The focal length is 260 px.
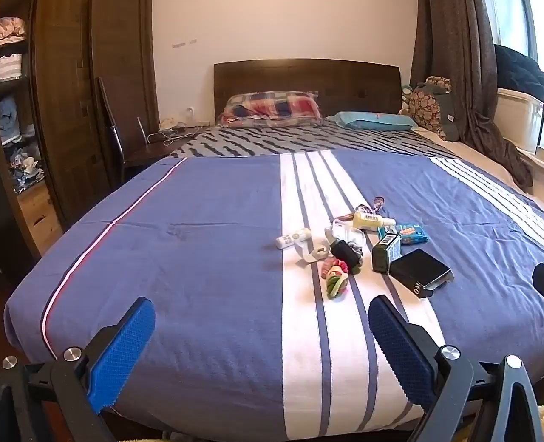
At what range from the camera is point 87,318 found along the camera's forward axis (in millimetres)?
296

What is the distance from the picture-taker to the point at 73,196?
3.799ft

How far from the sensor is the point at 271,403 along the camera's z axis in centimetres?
23.9

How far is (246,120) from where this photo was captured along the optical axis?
157.9cm

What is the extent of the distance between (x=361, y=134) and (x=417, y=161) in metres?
0.519

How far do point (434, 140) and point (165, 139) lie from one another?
180.0 centimetres

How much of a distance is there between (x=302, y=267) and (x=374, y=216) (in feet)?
0.588

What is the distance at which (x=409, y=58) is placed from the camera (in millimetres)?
1644

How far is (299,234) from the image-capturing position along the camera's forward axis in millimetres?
453

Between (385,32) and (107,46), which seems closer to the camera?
(107,46)

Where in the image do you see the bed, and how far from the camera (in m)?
(187, 257), 0.426 m

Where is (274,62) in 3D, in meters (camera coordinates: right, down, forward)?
(0.029, -1.206, 1.737)

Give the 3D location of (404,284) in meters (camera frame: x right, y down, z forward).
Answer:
(0.189, 0.089, 0.331)

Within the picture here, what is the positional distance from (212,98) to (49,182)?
1408mm

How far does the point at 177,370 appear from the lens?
0.254 metres

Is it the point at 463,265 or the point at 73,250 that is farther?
the point at 73,250

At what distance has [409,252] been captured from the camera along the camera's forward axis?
0.404 m

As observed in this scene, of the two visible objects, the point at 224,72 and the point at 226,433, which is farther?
the point at 224,72
